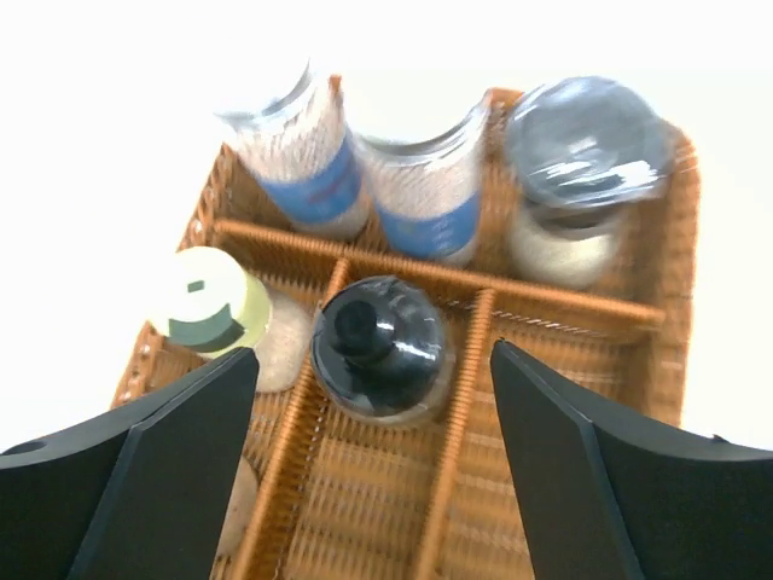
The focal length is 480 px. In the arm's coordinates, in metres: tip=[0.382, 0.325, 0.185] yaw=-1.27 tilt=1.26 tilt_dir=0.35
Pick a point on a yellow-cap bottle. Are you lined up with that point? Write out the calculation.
Yellow-cap bottle: at (209, 312)
Where the gripper would land if it went straight down: (391, 380)
Gap right in the image ≈ -0.083 m
Gap up in the image ≈ 0.035 m
Image right, in the arm's axes = (cos(yaw), sin(yaw)) = (cos(-1.27), sin(-1.27)) = (0.296, -0.955)
Image up, in the arm's axes = (-sin(yaw), cos(yaw)) = (0.955, 0.296)
Move = gap right × image right + gap up × image up = -0.083 × (0.296, -0.955) + 0.035 × (0.955, 0.296) = (0.009, 0.090) m
Target = tip + move = (0.382, 0.325) + (0.009, 0.090) = (0.391, 0.415) m
Length of the move = √(0.009² + 0.090²) = 0.090 m
Lined up (within 0.02 m)? 0.090 ≥ 0.02, so no
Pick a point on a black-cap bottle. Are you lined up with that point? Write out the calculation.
Black-cap bottle: at (381, 346)
Where the gripper would land if it went straight down: (391, 380)
Gap right in the image ≈ 0.000 m
Gap up in the image ≈ 0.009 m
Image right, in the arm's axes = (cos(yaw), sin(yaw)) = (cos(-1.27), sin(-1.27)) = (0.296, -0.955)
Image up, in the arm's axes = (-sin(yaw), cos(yaw)) = (0.955, 0.296)
Move = gap right × image right + gap up × image up = 0.000 × (0.296, -0.955) + 0.009 × (0.955, 0.296) = (0.009, 0.003) m
Target = tip + move = (0.382, 0.325) + (0.009, 0.003) = (0.391, 0.328) m
Length of the move = √(0.009² + 0.003²) = 0.009 m
Lined up (within 0.02 m)? 0.009 < 0.02, so yes
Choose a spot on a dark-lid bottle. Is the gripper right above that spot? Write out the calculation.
Dark-lid bottle: at (586, 145)
Where the gripper would land if it went straight down: (391, 380)
Gap right in the image ≈ 0.082 m
Gap up in the image ≈ 0.086 m
Image right, in the arm's axes = (cos(yaw), sin(yaw)) = (cos(-1.27), sin(-1.27)) = (0.296, -0.955)
Image up, in the arm's axes = (-sin(yaw), cos(yaw)) = (0.955, 0.296)
Move = gap right × image right + gap up × image up = 0.082 × (0.296, -0.955) + 0.086 × (0.955, 0.296) = (0.106, -0.053) m
Target = tip + move = (0.382, 0.325) + (0.106, -0.053) = (0.488, 0.272) m
Length of the move = √(0.106² + (-0.053)²) = 0.119 m
Lined up (within 0.02 m)? 0.119 ≥ 0.02, so no
